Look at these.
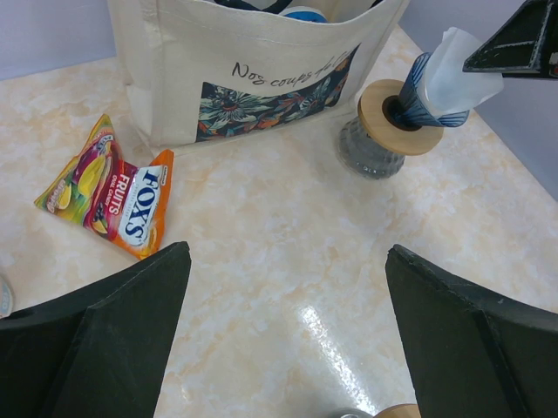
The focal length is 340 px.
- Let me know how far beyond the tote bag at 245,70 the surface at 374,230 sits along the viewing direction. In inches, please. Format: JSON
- {"estimate_in": 6.2}
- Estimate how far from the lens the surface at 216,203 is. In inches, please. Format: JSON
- {"estimate_in": 17.9}
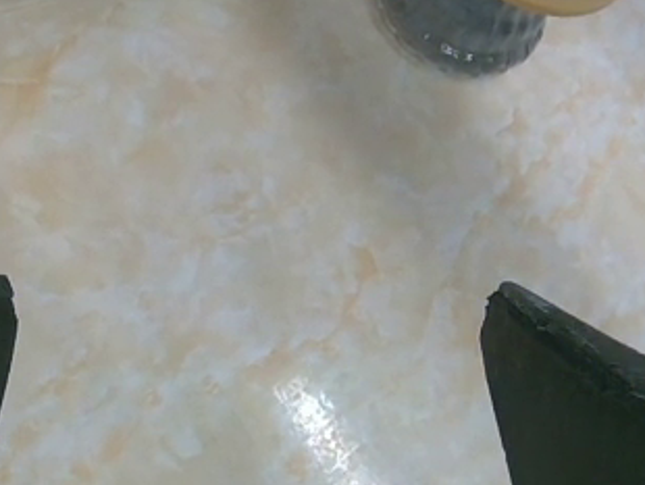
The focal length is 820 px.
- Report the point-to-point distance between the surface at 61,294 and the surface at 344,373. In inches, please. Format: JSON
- {"estimate_in": 5.8}
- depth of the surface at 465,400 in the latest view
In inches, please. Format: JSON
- {"estimate_in": 17.3}
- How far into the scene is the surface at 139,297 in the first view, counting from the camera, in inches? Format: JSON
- {"estimate_in": 4.0}
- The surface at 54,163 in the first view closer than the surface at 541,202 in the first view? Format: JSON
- {"estimate": true}
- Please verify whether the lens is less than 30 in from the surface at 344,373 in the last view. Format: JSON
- {"estimate": true}
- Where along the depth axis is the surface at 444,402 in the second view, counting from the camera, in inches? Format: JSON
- {"estimate_in": 17.2}
